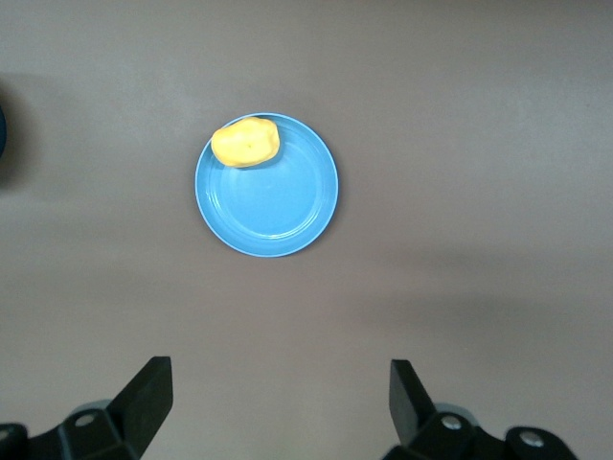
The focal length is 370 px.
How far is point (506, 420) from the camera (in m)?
0.579
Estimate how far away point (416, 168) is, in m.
0.523
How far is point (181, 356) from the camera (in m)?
0.587
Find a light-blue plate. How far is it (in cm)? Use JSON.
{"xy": [269, 208], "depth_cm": 53.5}
